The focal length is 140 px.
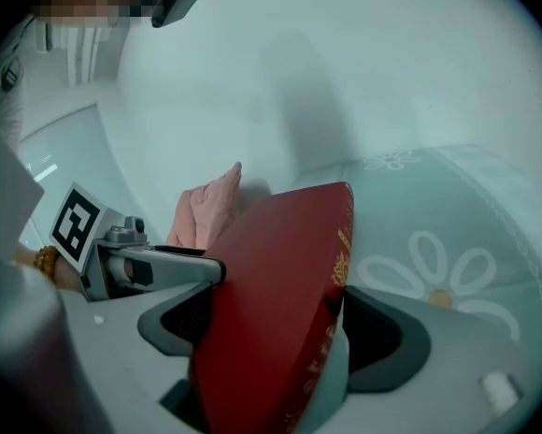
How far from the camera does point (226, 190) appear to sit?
0.440 metres

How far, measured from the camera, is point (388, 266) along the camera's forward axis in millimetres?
125

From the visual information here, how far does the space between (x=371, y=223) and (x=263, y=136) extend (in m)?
0.484

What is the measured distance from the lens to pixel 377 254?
0.471ft

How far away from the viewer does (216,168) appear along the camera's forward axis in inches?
28.54

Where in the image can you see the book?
(276, 330)

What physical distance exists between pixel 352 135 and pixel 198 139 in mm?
738

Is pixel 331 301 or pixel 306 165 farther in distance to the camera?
pixel 306 165

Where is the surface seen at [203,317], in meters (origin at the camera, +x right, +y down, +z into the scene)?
(-0.040, 0.058, 0.067)

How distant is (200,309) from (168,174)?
51.95 inches

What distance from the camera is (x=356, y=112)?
31.5 cm

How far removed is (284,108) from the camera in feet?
1.338

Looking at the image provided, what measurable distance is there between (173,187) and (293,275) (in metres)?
1.349

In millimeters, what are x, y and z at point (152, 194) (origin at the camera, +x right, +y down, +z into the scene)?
(-1314, -258, 1310)

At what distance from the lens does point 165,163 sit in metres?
0.963

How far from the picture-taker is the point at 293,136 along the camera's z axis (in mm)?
449

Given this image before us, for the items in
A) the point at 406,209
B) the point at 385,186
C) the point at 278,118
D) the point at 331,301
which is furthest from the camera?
the point at 278,118

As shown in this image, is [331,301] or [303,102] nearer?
[331,301]
